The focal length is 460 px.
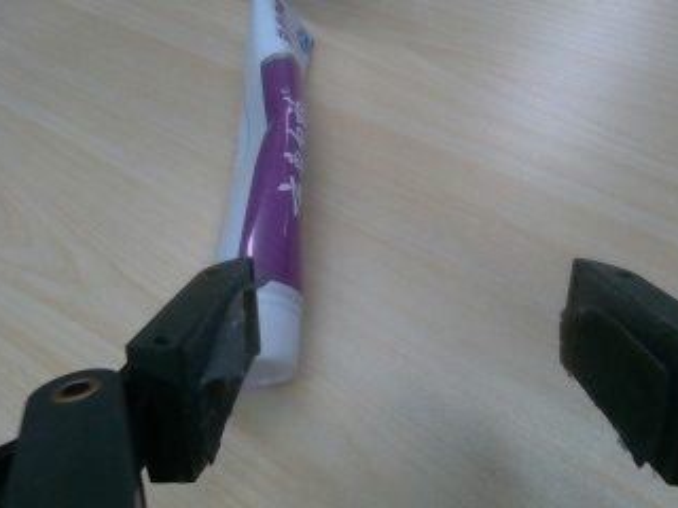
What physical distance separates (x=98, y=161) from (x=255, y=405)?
0.454 ft

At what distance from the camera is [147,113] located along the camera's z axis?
230mm

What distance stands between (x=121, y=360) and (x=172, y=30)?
0.200 metres

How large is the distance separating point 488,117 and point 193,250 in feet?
0.471

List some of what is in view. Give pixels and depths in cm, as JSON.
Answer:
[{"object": "toothpaste tube", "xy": [274, 200], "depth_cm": 15.0}]

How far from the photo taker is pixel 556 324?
15.2cm

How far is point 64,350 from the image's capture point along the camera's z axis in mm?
163

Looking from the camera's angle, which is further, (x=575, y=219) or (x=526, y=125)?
(x=526, y=125)

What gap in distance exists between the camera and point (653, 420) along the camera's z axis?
67mm

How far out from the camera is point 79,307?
0.172 metres

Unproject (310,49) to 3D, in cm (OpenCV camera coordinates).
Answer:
(-1.5, -10.8, 24.3)

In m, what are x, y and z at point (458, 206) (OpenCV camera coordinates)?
(0.049, -0.019, 0.184)

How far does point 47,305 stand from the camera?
0.174 meters

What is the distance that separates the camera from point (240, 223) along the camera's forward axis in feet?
0.482

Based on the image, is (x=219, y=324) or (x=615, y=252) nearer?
(x=219, y=324)

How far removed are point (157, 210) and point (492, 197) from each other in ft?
0.452

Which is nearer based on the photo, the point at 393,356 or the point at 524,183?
the point at 393,356

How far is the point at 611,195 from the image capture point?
18.1cm
